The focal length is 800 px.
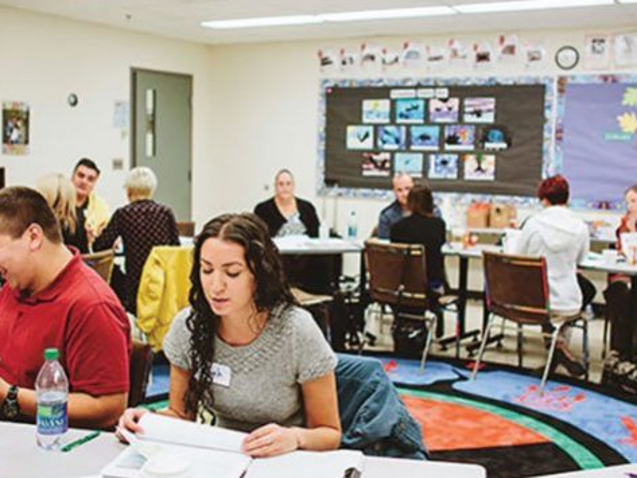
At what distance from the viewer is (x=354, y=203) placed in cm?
863

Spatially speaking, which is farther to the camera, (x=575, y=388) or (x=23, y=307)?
(x=575, y=388)

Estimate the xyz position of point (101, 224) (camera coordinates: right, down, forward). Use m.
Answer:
(-1.72, -0.12, 6.34)

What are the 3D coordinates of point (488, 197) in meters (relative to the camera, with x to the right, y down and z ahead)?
(1.67, -0.41, 7.92)

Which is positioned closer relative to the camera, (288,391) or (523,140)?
(288,391)

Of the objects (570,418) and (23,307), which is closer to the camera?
(23,307)

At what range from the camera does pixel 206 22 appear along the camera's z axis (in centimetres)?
751

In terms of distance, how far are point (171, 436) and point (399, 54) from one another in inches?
266

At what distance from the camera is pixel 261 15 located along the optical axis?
712cm

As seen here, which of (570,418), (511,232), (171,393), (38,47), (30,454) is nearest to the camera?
(30,454)

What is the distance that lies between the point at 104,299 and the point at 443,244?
394 cm

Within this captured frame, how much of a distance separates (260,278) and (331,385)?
346 mm

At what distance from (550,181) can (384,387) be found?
354 cm

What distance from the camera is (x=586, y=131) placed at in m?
7.45

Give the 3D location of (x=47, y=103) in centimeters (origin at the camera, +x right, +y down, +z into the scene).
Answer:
(-251, -126, 739)

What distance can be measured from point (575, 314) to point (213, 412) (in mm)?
3518

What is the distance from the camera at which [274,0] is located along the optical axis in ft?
20.8

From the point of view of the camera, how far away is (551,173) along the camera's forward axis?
7655mm

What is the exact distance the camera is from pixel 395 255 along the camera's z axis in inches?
213

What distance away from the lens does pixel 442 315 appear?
240 inches

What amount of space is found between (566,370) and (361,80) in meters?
4.10

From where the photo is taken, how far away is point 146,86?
27.8 feet

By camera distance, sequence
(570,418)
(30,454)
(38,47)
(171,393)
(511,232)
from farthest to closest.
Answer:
1. (38,47)
2. (511,232)
3. (570,418)
4. (171,393)
5. (30,454)
